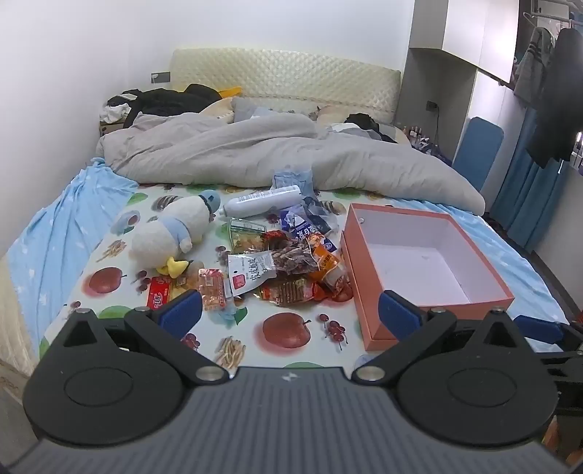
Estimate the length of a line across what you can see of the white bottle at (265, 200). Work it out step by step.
Physical size ~ 23.7 cm
Edges: (217, 212), (300, 193)
Size in the image = sqrt((300 - 217)**2 + (212 - 193)**2) = 85 px
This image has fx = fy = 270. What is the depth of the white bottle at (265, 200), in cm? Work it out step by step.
Distance = focal length * physical size / size in the image = 270 * 23.7 / 85 = 75.3 cm
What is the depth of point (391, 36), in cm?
171.3
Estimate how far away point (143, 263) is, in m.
0.50
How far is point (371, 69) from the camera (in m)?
1.82
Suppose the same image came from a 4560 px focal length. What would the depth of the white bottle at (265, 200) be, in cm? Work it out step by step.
Distance = focal length * physical size / size in the image = 4560 * 23.7 / 85 = 1271.4 cm
